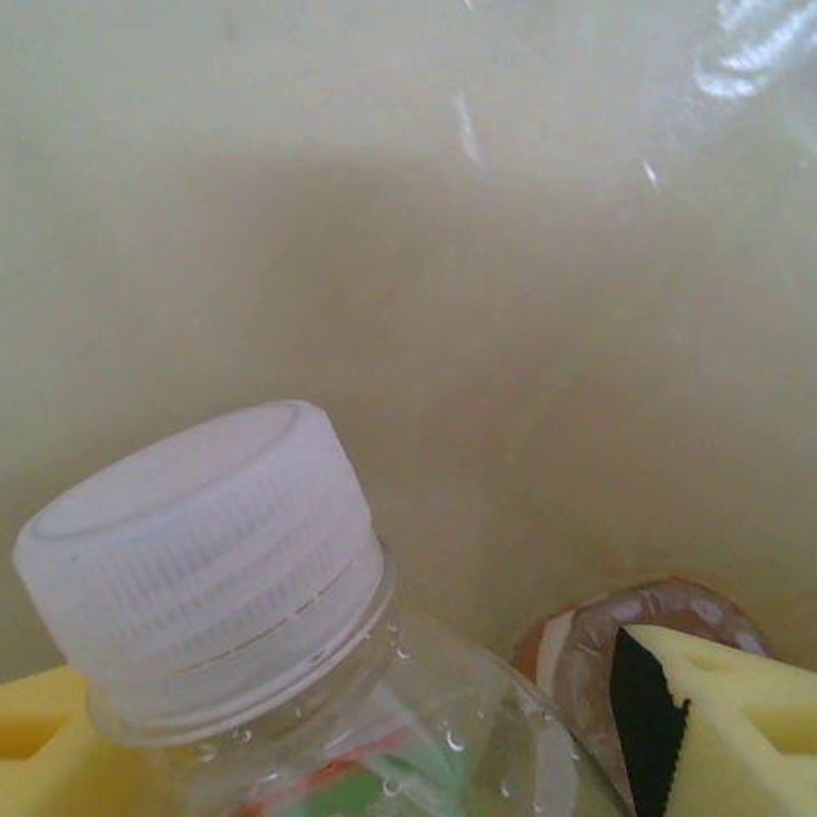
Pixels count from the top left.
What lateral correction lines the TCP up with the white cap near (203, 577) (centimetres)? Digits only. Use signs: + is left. +1.9
